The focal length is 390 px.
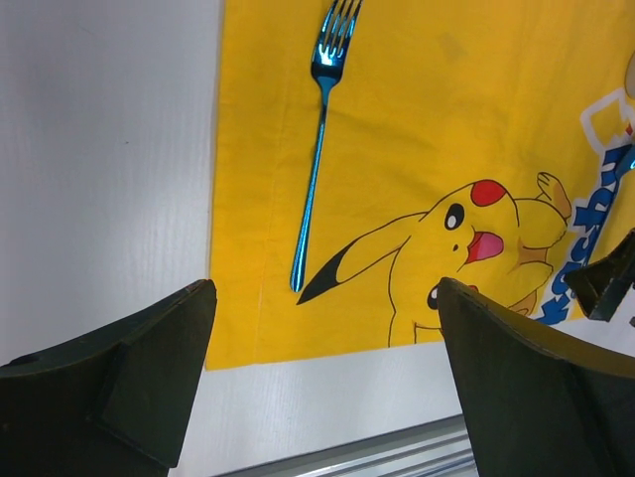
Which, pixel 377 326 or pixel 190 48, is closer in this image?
pixel 190 48

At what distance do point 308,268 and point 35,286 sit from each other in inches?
7.31

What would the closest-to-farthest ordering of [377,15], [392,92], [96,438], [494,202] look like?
[96,438] < [377,15] < [392,92] < [494,202]

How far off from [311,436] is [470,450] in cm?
27.3

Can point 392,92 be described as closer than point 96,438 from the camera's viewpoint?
No

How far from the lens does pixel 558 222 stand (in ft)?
1.378

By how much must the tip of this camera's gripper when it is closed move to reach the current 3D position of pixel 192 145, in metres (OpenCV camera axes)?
(-0.084, -0.079, 0.099)

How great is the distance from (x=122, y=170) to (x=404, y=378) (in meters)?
0.339

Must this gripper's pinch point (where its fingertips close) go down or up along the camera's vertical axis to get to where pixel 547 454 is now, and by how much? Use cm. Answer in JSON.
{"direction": "down", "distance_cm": 2.3}

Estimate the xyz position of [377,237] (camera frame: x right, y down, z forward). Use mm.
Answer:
(47, -2, 332)

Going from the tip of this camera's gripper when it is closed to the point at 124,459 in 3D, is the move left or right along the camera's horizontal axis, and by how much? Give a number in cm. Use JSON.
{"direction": "left", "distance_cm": 4.5}

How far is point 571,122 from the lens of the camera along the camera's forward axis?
0.374 m

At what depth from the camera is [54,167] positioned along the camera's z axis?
0.223 m

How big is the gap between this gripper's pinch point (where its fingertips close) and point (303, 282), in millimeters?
172

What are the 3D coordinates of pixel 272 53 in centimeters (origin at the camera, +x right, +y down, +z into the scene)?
(-3.2, -11.9, 24.6)

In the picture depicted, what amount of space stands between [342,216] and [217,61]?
142mm

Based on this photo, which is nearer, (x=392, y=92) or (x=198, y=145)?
(x=198, y=145)

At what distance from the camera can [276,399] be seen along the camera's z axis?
0.357m

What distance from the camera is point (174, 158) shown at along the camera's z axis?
0.247m

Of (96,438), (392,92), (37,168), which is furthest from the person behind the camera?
(392,92)

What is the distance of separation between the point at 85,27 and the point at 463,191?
0.301 meters

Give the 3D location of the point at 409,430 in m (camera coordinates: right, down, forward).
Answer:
(0.104, 0.229, 0.461)

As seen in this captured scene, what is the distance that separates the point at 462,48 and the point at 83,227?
30.0cm

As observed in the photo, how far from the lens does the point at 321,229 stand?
1.011 ft

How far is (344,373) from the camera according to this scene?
380 mm

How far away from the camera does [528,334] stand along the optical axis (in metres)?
0.089

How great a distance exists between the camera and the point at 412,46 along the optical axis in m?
0.282
